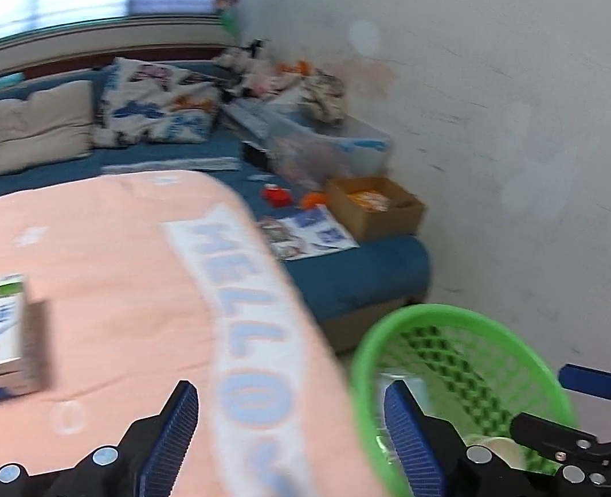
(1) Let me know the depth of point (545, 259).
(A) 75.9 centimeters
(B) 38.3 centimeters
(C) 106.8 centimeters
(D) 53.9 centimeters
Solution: A
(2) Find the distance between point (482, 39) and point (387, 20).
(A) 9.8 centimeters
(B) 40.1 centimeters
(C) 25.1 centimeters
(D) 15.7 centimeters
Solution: B
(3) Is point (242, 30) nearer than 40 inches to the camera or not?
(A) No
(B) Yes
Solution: A
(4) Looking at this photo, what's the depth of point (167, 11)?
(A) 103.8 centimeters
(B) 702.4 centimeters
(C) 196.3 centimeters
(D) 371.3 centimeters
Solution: C
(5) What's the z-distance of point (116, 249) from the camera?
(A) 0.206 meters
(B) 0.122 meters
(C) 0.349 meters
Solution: C
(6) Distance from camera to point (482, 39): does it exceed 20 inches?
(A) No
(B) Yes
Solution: B
